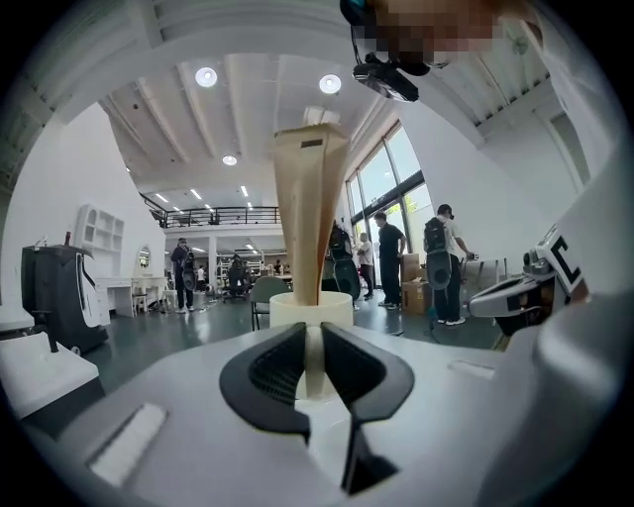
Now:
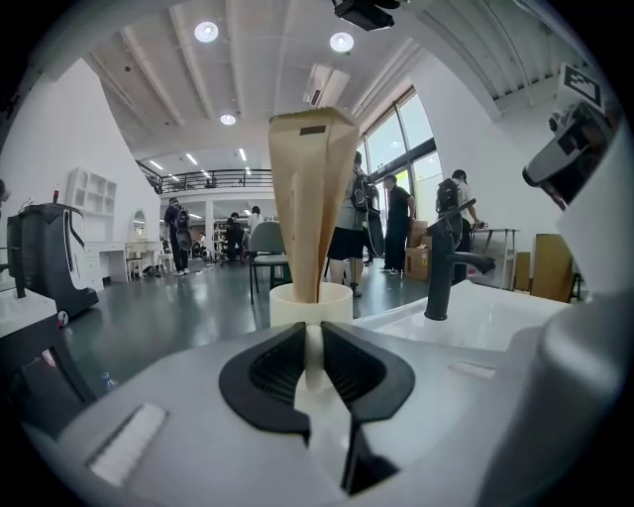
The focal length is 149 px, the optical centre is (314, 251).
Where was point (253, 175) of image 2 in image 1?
[254, 212]
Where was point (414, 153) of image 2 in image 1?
[404, 187]
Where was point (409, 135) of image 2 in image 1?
[398, 167]
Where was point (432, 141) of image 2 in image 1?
[420, 173]
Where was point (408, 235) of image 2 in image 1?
[401, 269]
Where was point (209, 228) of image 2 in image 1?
[212, 263]
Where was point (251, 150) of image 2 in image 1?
[252, 187]
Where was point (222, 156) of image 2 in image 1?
[225, 193]
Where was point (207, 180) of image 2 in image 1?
[211, 216]
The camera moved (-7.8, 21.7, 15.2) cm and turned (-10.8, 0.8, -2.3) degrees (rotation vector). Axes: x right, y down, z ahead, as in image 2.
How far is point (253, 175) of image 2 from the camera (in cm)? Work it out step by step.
In image 1: (254, 212)
Lens distortion: too large to triangulate
Depth by eye ≈ 591.8 cm
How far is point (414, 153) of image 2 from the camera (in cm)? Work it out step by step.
In image 1: (404, 187)
Lens distortion: too large to triangulate
Depth by eye ≈ 286.1 cm
